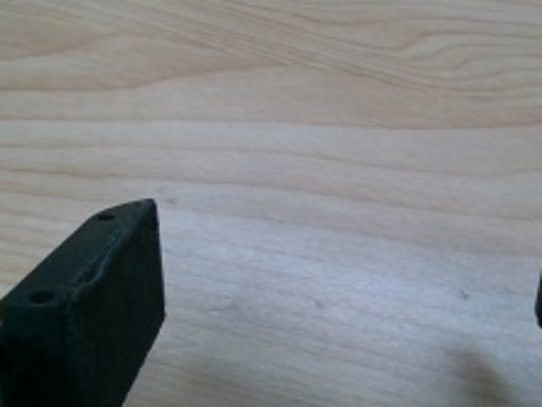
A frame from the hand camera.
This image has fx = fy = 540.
Estimate how far from the lens the spot at pixel (x=464, y=153) is. Roughly is fine. Don't use digits.
fourteen centimetres
Tell me the distance from the viewpoint to the spot at pixel (x=513, y=373). Roughly is fine. Don't use digits.
eleven centimetres
i need the depth for the spot at pixel (x=263, y=405)
Roughly is fine. Don't use digits.
eleven centimetres
How far away does the spot at pixel (x=30, y=138) sit from the point where this was shot? Roughly is fine. Don't use digits.
fifteen centimetres
Quick one: depth of the spot at pixel (x=244, y=158)? Roughly is fine. Don't use digits.
fourteen centimetres
Would the spot at pixel (x=197, y=160) be more than 6 centimetres from the camera in this shot? True or false?
true
